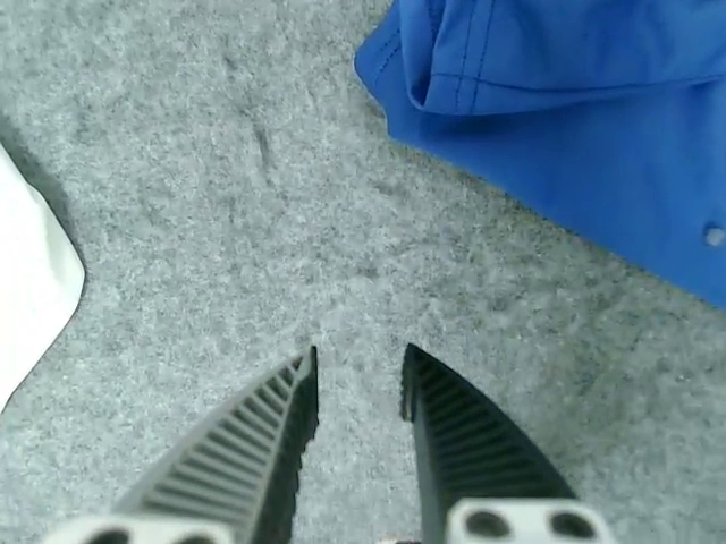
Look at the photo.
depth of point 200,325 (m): 0.24
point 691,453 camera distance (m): 0.25
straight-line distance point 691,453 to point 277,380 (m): 0.23
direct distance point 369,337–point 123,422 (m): 0.13
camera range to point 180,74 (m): 0.21
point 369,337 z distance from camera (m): 0.24
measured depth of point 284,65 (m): 0.21
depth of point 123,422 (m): 0.25
